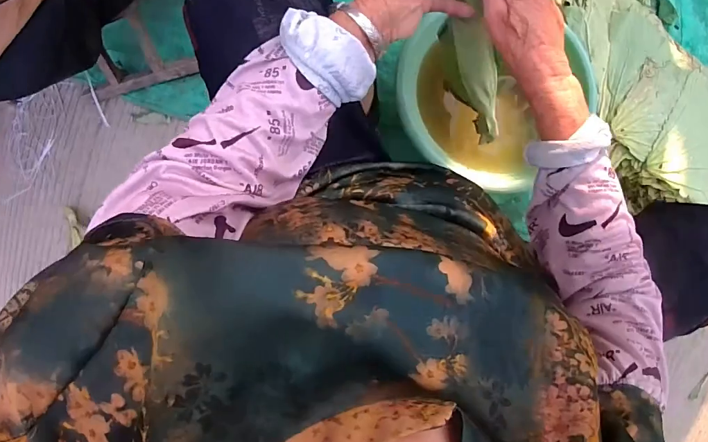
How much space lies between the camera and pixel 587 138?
297 mm

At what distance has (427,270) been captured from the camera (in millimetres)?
244

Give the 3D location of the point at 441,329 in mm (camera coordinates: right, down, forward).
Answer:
(52, 64, 241)

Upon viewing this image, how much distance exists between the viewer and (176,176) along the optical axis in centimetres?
28.4

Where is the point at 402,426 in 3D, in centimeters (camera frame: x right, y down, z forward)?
(2.2, 8.8, 16.7)

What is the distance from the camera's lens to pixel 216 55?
0.346 metres

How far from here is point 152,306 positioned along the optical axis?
0.505 ft

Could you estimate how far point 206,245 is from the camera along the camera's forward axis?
204 millimetres

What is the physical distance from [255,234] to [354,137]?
0.579ft

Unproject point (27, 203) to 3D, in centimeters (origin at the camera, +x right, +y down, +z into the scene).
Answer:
(-80.3, -2.1, 82.8)

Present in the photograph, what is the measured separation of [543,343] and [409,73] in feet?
1.826

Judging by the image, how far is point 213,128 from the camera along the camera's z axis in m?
0.301

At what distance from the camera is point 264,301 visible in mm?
216

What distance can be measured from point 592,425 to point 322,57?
300 mm

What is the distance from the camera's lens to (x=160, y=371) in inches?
6.43
